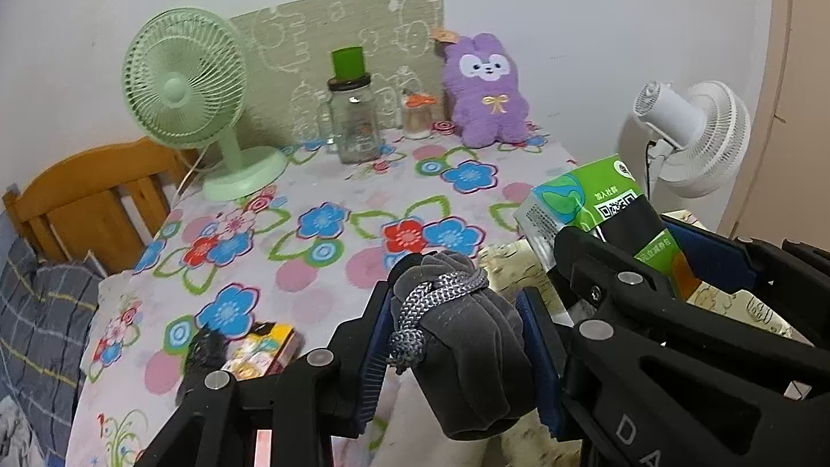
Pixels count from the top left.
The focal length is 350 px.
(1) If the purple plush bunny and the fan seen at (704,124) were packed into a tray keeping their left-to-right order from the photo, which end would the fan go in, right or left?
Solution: right
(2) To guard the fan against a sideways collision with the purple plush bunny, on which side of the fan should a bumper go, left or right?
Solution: left
